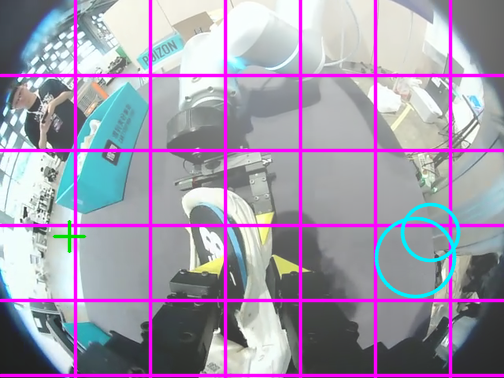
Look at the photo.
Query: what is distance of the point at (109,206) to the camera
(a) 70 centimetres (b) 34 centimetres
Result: (b) 34 centimetres
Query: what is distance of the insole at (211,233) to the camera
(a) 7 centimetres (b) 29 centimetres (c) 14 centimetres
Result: (c) 14 centimetres
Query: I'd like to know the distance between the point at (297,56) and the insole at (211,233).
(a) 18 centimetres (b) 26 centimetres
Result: (b) 26 centimetres
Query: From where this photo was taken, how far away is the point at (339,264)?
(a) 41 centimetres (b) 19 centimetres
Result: (b) 19 centimetres
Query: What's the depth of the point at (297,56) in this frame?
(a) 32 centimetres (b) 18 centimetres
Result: (b) 18 centimetres
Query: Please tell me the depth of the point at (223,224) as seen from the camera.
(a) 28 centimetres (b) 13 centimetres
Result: (b) 13 centimetres
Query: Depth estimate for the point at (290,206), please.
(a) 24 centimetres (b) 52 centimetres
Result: (a) 24 centimetres
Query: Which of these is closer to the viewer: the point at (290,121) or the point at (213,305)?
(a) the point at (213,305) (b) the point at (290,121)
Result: (a) the point at (213,305)
